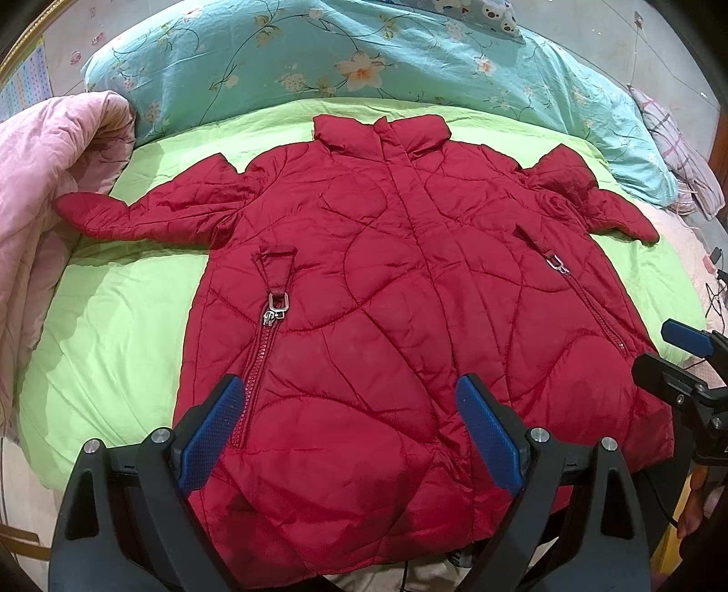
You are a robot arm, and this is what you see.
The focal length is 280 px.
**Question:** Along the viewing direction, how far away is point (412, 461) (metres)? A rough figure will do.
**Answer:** 0.19m or so.

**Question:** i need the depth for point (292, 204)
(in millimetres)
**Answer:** Its depth is about 325mm.

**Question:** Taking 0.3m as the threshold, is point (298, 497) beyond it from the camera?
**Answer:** no

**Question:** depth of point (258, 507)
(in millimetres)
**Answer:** About 152mm from the camera.

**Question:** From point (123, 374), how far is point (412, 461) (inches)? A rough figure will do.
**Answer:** Roughly 12in in a straight line.

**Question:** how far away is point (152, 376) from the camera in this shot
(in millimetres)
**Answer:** Looks like 242mm.

